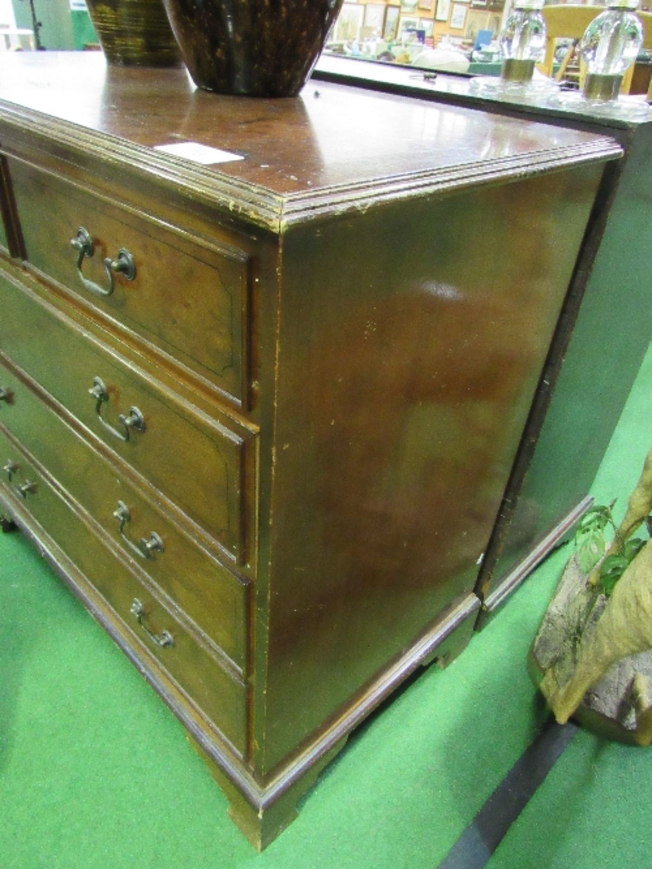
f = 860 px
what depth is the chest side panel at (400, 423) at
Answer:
90.6 cm
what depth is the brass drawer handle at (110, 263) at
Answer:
83.5 cm
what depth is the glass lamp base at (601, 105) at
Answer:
104.6 cm
